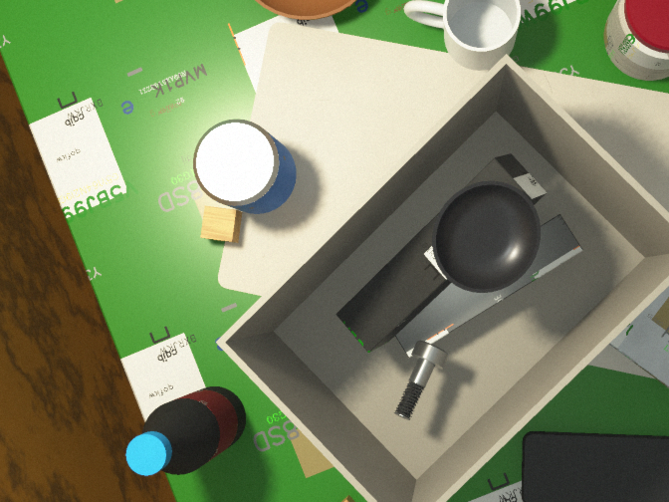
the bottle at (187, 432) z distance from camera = 874 mm
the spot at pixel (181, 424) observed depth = 875 mm
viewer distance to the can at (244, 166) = 937 mm
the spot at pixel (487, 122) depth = 1022 mm
